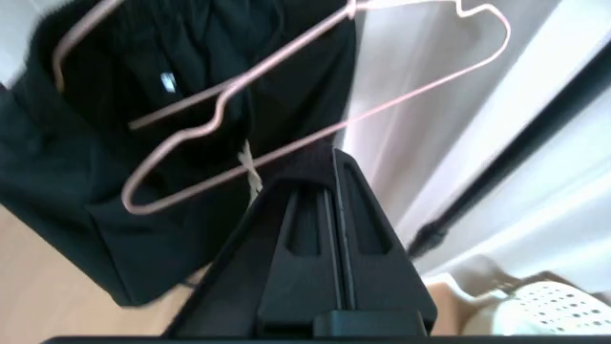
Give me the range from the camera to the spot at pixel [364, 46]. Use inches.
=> 19
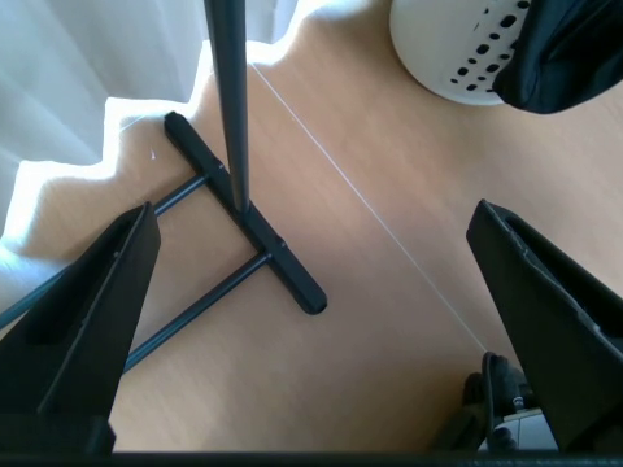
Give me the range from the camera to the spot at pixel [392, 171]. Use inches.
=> 30
